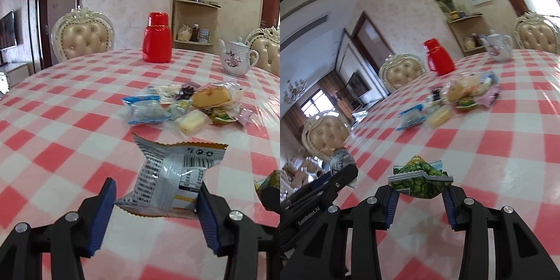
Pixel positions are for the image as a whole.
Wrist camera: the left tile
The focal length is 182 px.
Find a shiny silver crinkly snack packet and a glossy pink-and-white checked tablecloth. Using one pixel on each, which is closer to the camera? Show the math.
Shiny silver crinkly snack packet: at (170, 175), depth ~ 10.1 cm
Glossy pink-and-white checked tablecloth: at (52, 132), depth ~ 31.4 cm
Compare the depths: 10.1 < 31.4
Answer: shiny silver crinkly snack packet
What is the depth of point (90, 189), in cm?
21.9
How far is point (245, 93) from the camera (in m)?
0.534
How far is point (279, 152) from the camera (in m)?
0.295
